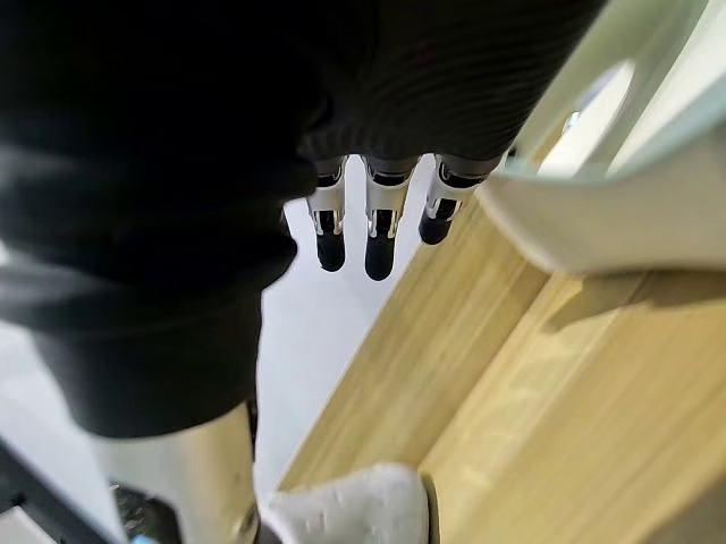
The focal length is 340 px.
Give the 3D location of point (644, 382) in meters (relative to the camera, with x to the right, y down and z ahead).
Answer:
(0.114, 0.038, 0.132)

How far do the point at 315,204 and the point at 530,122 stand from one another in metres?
0.16

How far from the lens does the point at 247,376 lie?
2.63 inches

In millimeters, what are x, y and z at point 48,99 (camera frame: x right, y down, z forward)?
(-33, -21, 37)

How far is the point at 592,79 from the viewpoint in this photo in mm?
206

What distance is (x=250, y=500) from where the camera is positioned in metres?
0.08

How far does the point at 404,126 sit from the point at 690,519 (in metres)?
0.14

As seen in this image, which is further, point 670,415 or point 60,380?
point 670,415

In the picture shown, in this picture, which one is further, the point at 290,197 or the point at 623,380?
the point at 623,380

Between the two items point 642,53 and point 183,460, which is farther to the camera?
point 642,53

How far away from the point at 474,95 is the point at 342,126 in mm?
24

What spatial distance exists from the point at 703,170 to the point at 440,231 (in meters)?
0.08

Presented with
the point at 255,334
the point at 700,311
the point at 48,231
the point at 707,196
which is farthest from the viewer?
the point at 700,311

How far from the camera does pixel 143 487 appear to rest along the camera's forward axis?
0.06m

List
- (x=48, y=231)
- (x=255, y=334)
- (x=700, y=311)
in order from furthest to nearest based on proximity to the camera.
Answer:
(x=700, y=311), (x=255, y=334), (x=48, y=231)

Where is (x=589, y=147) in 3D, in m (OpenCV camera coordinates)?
(0.145, -0.085, 0.208)

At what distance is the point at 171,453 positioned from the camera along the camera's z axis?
6.1 cm

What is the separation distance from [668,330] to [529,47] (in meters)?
0.14

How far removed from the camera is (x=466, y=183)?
0.378ft

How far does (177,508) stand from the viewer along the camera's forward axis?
6.6cm

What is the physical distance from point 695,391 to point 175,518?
0.521 ft

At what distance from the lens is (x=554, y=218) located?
0.15 m

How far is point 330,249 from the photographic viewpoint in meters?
0.16
